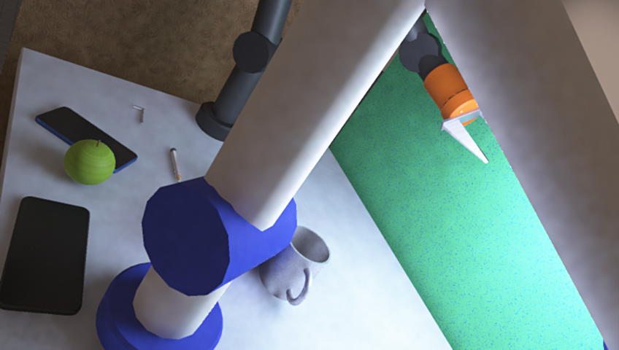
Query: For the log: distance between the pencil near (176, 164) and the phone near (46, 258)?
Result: approx. 290mm
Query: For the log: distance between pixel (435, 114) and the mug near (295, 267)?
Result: approx. 511mm
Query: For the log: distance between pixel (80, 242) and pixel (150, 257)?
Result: approx. 169mm
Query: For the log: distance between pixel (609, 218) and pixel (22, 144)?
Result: approx. 672mm
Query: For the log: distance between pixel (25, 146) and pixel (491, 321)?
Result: approx. 770mm
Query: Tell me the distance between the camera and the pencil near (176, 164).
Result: approx. 763mm
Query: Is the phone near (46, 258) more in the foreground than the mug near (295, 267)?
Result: yes
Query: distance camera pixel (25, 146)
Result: approx. 622mm
